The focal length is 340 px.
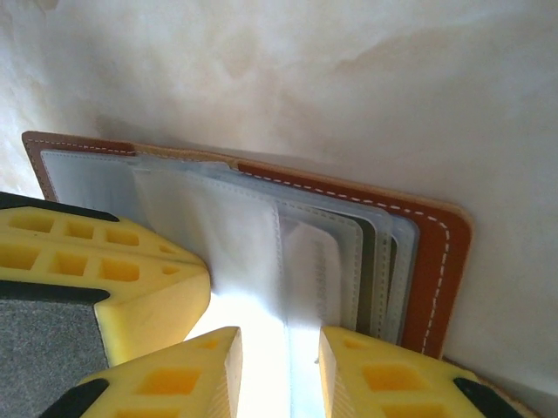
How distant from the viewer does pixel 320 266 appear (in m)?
0.086

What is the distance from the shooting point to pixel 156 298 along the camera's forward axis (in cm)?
9.0

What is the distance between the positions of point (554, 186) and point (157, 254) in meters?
0.098

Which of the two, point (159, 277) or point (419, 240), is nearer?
point (419, 240)

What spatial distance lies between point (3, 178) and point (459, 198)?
0.892ft

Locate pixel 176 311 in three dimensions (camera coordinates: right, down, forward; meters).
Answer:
(-0.030, 0.029, 0.099)

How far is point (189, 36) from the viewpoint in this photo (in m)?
0.086

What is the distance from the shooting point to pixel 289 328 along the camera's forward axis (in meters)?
0.102

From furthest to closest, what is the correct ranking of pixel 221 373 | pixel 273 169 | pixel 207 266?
pixel 207 266
pixel 273 169
pixel 221 373

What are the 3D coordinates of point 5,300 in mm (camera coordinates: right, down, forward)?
(-56, 18, 69)

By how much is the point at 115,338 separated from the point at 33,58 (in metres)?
0.122

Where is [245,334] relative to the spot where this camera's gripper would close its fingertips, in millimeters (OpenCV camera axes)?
(-12, 7, 24)

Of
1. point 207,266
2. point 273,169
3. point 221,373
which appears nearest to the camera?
point 221,373

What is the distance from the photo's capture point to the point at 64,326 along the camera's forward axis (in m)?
0.076

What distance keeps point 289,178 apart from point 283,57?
0.028 meters

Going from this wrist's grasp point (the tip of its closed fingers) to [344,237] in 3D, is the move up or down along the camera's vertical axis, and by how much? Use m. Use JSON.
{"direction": "up", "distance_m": 0.030}

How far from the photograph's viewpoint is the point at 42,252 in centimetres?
8.7

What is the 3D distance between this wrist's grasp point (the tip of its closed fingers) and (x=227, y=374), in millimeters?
24

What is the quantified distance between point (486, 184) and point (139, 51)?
0.317ft

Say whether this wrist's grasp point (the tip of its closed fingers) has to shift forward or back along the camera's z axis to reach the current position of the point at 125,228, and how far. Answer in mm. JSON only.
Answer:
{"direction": "forward", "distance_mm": 20}

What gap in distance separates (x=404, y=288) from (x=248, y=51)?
6.5 cm

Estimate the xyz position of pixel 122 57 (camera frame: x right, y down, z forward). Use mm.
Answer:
(-48, -48, 105)

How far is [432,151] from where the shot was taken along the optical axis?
0.065m

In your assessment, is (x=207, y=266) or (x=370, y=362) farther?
(x=207, y=266)

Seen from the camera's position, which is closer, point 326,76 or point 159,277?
point 326,76

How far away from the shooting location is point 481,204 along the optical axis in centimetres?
6.4

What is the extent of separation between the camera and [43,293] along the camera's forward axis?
0.245ft
